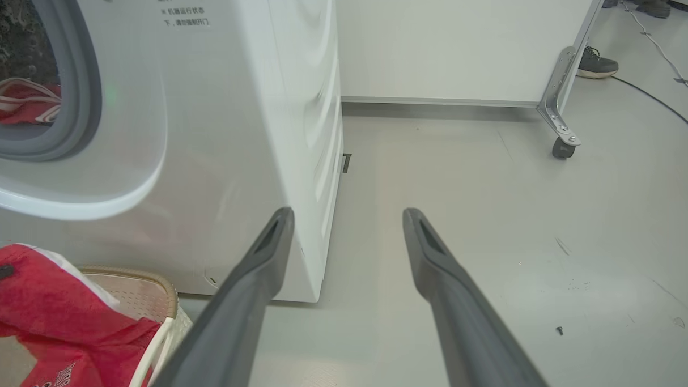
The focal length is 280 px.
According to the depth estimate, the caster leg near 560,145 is 73.3cm from the camera.
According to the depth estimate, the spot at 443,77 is 79.0cm from the camera.
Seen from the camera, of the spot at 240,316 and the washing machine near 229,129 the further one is the washing machine near 229,129.
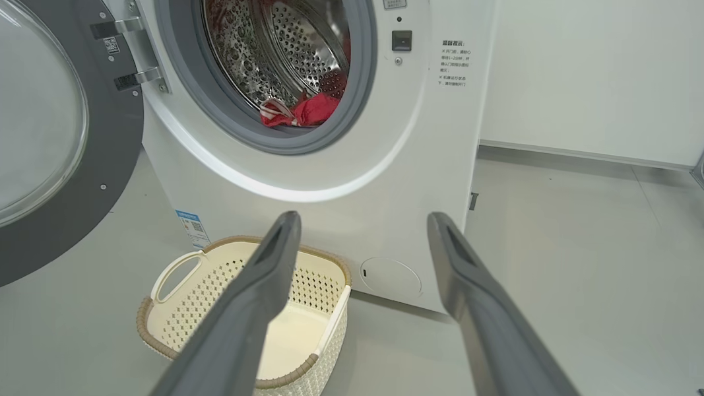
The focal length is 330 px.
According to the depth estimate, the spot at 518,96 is 90.1cm from the camera.
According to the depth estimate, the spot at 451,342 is 55.8cm from the camera.
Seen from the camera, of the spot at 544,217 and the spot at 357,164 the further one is the spot at 544,217.
